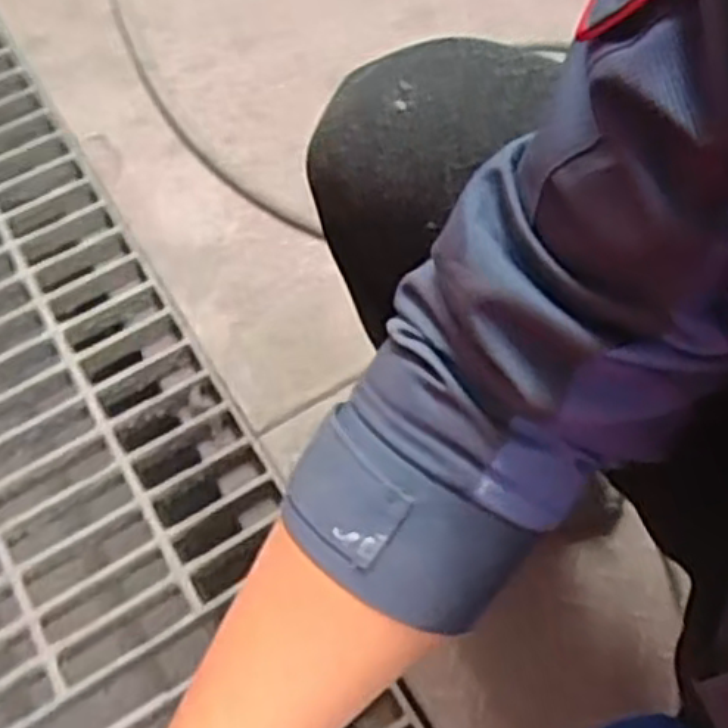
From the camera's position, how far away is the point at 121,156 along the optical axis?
3.418ft

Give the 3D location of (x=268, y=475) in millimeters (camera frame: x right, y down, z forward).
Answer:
(-79, 94, 843)

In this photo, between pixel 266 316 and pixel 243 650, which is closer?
pixel 243 650

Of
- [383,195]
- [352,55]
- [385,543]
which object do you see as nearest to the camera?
[385,543]

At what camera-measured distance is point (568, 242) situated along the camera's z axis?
29.1 centimetres

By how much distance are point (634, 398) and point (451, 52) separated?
17.3 cm

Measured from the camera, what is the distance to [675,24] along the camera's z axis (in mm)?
234

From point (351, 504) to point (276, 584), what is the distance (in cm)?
5.0

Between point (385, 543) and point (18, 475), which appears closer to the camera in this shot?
point (385, 543)

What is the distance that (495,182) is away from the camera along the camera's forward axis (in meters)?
0.317

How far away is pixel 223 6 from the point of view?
1124 mm

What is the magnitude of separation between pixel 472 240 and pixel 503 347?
1.49 inches

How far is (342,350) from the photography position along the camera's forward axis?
898mm

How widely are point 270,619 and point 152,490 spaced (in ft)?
1.616

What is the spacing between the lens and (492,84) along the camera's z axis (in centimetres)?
38.9

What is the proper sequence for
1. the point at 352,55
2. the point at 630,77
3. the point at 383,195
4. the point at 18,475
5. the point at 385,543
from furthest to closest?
the point at 352,55
the point at 18,475
the point at 383,195
the point at 385,543
the point at 630,77

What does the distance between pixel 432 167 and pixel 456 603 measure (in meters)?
0.172

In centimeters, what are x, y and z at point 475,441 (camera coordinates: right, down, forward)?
(4.1, 2.7, 33.8)

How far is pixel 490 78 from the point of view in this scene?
15.39 inches

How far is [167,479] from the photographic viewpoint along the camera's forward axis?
0.853 meters

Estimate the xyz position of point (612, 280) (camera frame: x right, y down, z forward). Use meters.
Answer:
(0.077, -0.026, 0.285)

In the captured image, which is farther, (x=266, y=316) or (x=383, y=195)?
(x=266, y=316)

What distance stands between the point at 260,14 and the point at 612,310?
93.8 cm
